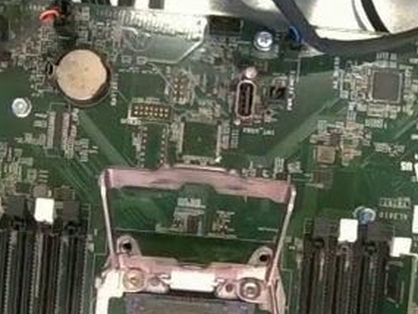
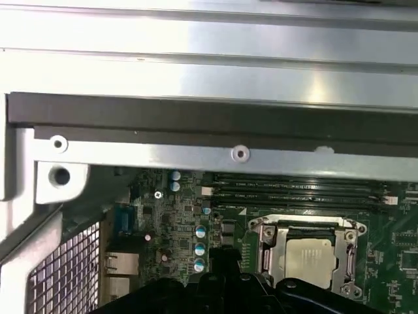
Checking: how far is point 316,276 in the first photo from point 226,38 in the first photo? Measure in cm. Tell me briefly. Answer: roughly 10.5 cm
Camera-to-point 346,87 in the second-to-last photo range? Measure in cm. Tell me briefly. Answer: Depth: 24.5 cm.
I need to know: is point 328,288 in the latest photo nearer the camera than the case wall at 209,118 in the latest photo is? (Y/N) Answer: N.
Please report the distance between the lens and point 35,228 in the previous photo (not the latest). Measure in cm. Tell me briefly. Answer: I'd estimate 23.2 cm.
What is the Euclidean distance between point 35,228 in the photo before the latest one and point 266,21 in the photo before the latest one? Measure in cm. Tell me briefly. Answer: approx 12.7 cm
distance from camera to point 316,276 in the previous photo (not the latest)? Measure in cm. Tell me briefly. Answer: The depth is 23.3 cm.
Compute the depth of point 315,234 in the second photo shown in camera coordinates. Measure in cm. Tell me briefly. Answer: I'd estimate 22.2 cm.
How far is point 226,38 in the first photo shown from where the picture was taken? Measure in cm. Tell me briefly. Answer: It's 24.7 cm away.
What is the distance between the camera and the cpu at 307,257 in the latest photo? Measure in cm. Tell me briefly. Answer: That's 21.9 cm.
